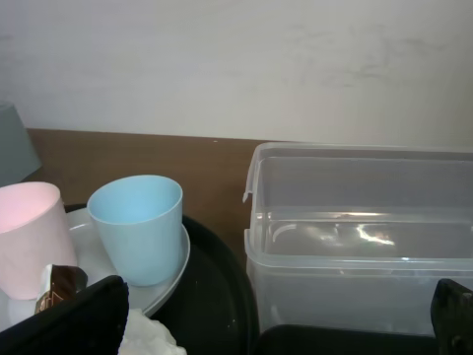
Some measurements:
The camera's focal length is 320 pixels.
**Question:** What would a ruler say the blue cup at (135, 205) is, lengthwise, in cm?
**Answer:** 9.9 centimetres.

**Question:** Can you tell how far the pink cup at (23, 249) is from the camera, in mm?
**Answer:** 244 millimetres.

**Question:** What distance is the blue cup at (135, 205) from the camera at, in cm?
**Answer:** 29.9 centimetres.

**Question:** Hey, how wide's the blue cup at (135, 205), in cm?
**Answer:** 6.4 centimetres.

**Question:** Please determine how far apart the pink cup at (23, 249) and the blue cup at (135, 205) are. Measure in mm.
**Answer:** 89 millimetres.

